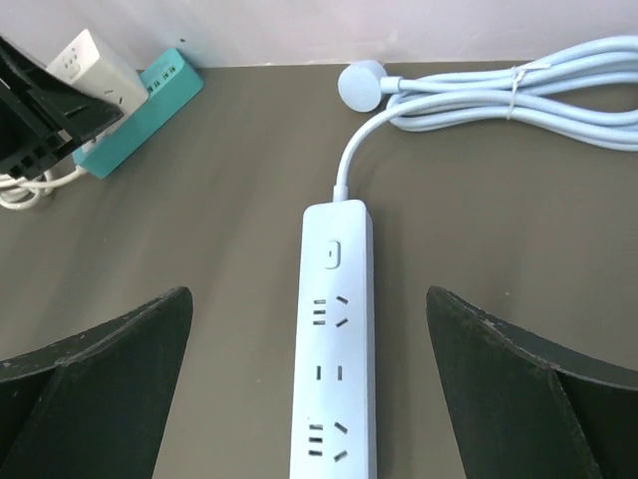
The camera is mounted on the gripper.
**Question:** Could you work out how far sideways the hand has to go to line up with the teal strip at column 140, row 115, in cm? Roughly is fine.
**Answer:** left: 18 cm

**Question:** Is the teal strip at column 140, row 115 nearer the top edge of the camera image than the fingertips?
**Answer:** yes

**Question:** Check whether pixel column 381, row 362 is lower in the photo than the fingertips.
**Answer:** yes

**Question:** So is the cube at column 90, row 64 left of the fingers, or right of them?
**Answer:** left

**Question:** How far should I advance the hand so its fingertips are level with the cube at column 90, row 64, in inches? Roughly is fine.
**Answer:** approximately 10 in

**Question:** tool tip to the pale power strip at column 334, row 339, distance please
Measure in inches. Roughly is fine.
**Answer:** approximately 3 in

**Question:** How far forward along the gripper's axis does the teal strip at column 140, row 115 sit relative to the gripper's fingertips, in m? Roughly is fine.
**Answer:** approximately 0.28 m

